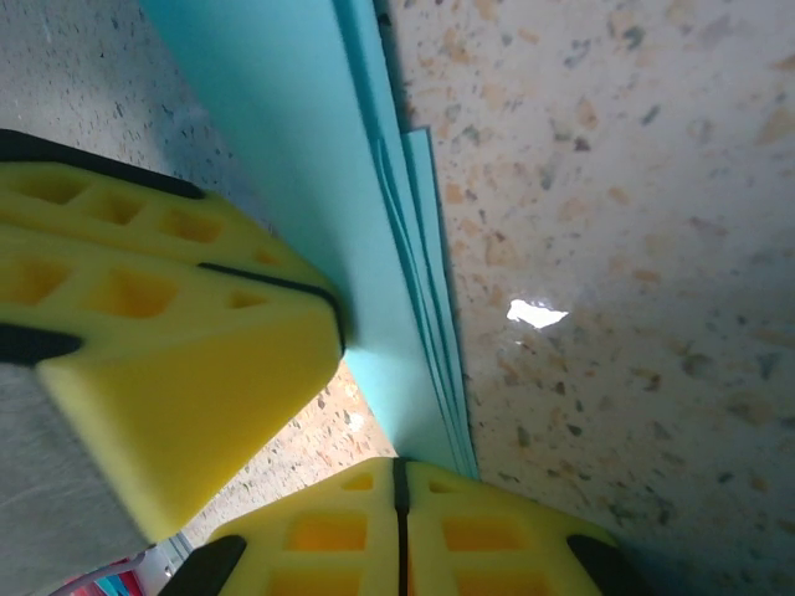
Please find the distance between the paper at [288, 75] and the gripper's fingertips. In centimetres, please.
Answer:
7.4 cm
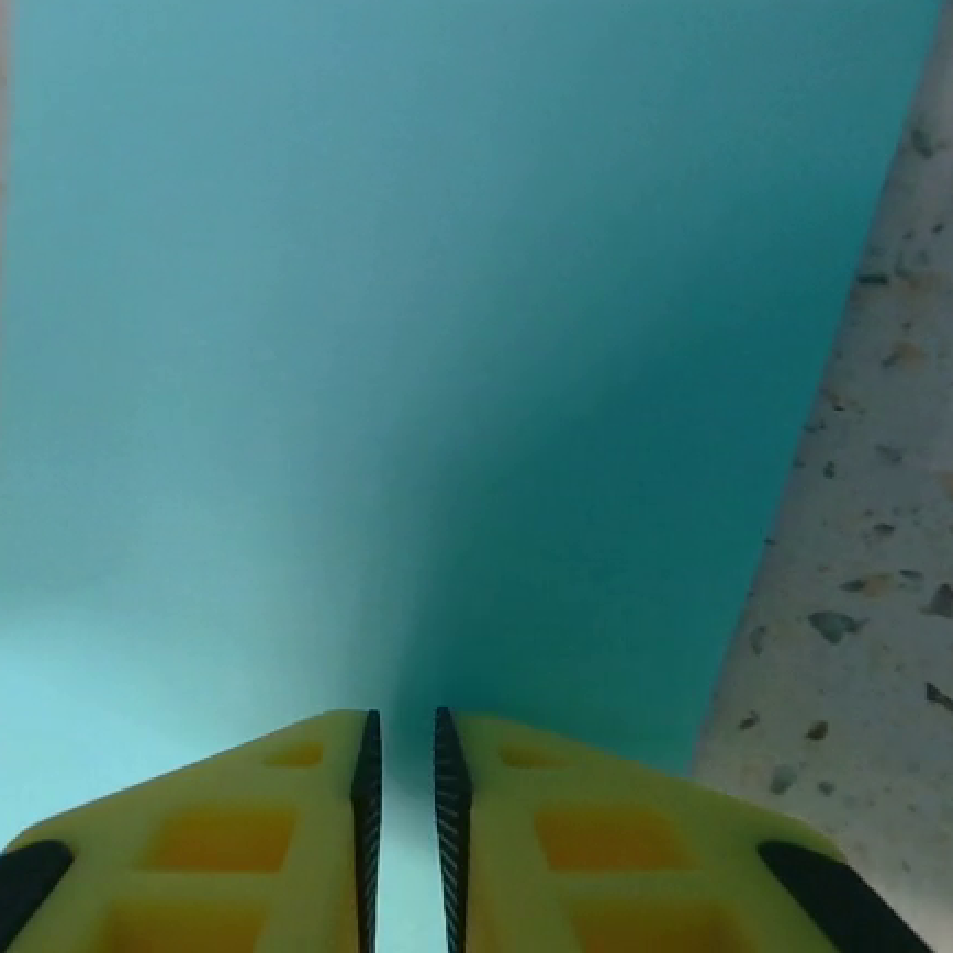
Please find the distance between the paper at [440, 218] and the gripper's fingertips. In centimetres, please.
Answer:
5.8 cm
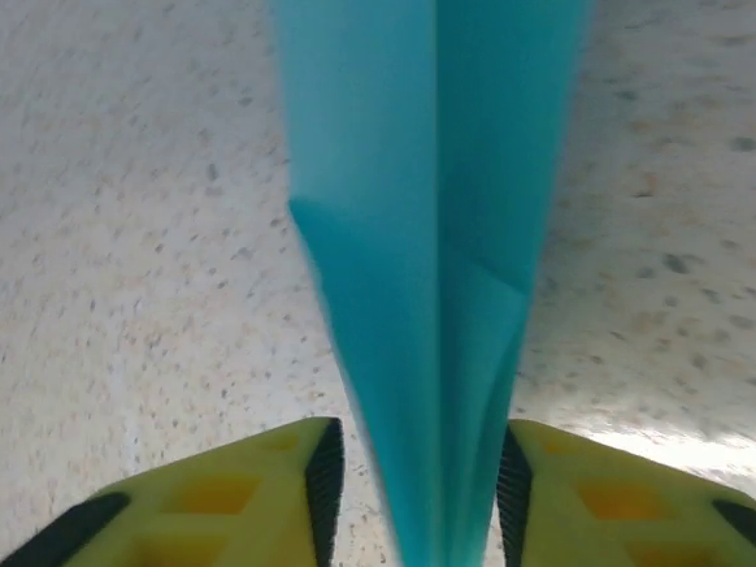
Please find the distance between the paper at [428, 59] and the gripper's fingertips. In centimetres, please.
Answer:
8.6 cm
